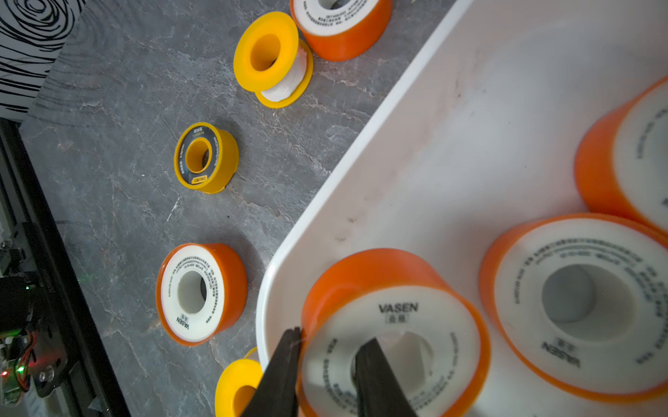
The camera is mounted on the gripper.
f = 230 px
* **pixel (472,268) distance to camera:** 0.133 m
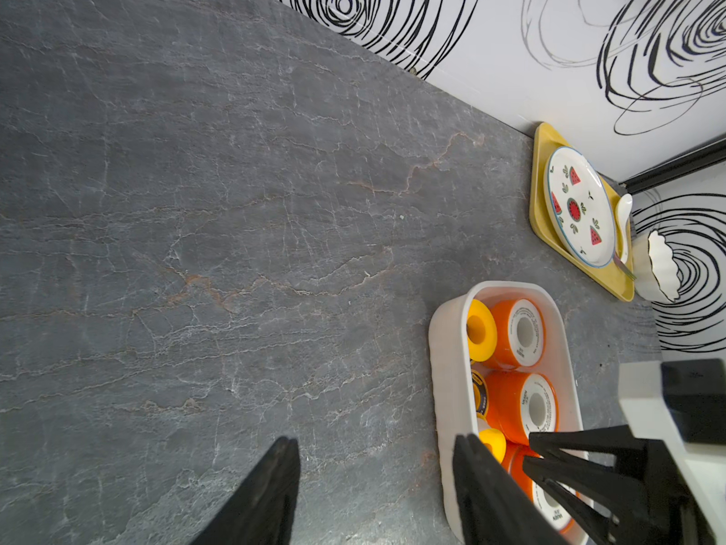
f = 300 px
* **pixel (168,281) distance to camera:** 0.226 m
